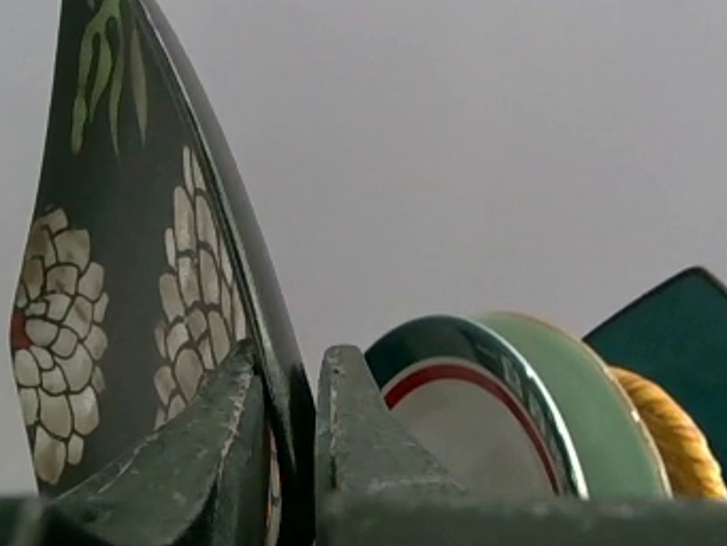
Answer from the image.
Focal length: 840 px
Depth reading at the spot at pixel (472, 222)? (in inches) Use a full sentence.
The depth at the spot at pixel (472, 222) is 21.8 inches.
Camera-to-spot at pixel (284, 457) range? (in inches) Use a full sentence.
The distance between the lens and the spot at pixel (284, 457) is 5.0 inches.
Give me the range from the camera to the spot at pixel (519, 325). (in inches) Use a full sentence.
Looking through the camera, the spot at pixel (519, 325) is about 12.1 inches away.
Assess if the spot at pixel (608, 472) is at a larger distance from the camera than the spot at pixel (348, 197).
No
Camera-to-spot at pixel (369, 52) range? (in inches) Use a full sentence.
By my estimate, the spot at pixel (369, 52) is 19.3 inches from the camera.
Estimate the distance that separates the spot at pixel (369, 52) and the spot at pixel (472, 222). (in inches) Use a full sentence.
The direct distance between the spot at pixel (369, 52) and the spot at pixel (472, 222) works out to 5.3 inches.
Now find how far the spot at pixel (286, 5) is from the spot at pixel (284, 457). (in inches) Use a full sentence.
The segment joining the spot at pixel (284, 457) and the spot at pixel (286, 5) has a length of 14.9 inches.
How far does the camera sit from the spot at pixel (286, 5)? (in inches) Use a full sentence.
Relative to the camera, the spot at pixel (286, 5) sits at a depth of 18.1 inches.
